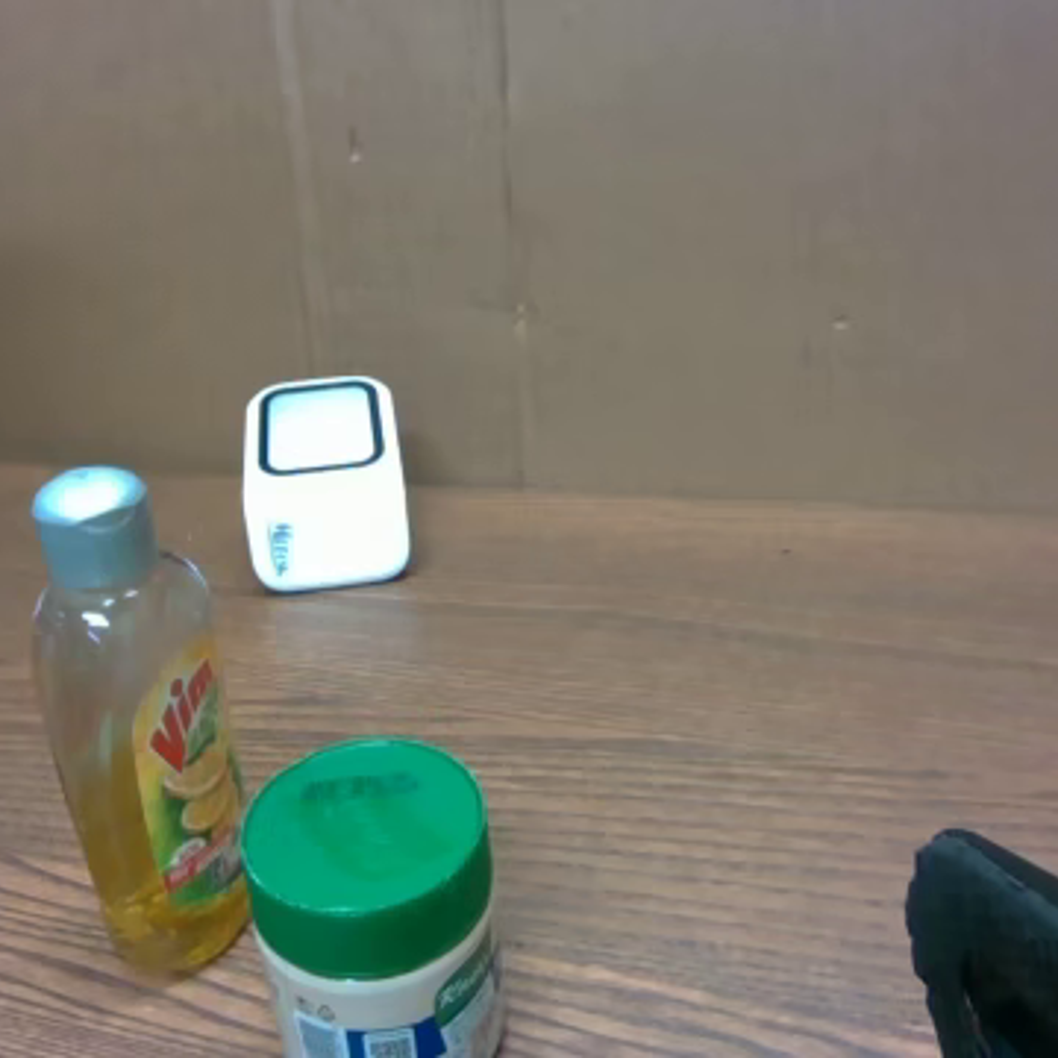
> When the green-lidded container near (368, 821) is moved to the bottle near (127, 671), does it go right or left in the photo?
left
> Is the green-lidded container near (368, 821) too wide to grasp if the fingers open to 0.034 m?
Yes
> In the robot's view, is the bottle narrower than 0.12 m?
Yes
